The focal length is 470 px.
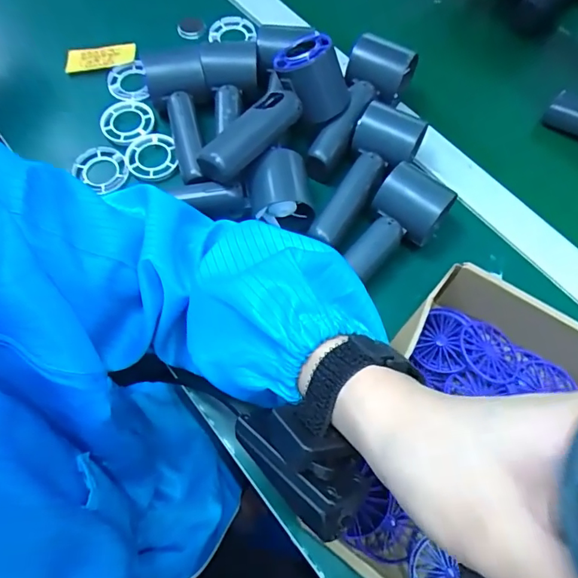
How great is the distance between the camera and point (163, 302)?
301 millimetres

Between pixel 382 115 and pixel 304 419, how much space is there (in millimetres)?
296

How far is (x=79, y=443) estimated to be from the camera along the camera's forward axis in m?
0.281

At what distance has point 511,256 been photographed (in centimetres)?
41.6

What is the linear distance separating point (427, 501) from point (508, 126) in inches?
45.32

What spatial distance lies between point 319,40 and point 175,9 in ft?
0.750

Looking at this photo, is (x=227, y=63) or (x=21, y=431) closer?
(x=21, y=431)

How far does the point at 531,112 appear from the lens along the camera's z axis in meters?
0.989

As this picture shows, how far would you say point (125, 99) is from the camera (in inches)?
18.34

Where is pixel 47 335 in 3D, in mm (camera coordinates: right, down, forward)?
(-111, 22, 217)

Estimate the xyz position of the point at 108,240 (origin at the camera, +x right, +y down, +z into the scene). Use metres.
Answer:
(-0.104, -0.028, 0.272)

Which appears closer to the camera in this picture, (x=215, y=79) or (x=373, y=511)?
(x=373, y=511)

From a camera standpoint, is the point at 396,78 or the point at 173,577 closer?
the point at 173,577

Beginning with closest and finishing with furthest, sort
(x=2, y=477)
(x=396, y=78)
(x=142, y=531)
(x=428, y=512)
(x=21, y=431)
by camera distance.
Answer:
1. (x=428, y=512)
2. (x=2, y=477)
3. (x=21, y=431)
4. (x=142, y=531)
5. (x=396, y=78)

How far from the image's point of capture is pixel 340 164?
42.7 cm

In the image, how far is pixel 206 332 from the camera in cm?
26.8

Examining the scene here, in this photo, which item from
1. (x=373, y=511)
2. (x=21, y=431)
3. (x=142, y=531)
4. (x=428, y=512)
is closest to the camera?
(x=428, y=512)

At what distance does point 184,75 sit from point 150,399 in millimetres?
341

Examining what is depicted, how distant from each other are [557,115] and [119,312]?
44.2cm

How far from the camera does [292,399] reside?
0.239 metres

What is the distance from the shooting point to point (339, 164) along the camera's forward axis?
1.400ft

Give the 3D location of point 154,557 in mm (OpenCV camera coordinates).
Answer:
(-116, 232, 406)

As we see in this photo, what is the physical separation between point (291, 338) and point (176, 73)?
0.332 metres
